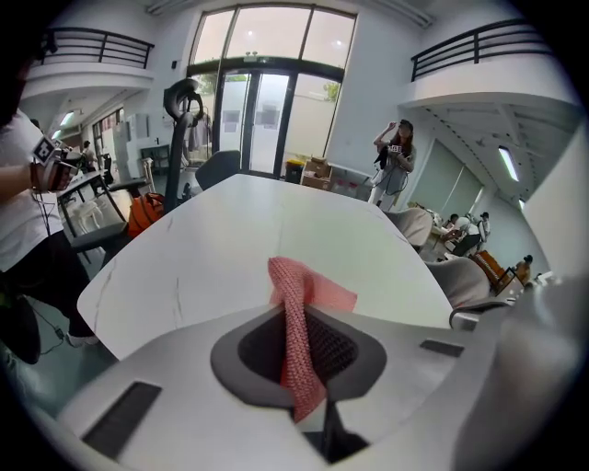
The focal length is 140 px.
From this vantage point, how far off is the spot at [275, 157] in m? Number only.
2.72
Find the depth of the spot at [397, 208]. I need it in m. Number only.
2.85
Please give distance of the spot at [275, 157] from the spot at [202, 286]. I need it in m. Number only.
3.07
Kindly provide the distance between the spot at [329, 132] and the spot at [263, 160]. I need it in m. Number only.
1.50
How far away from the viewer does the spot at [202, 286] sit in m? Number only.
0.17
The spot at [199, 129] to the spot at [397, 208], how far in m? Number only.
4.60
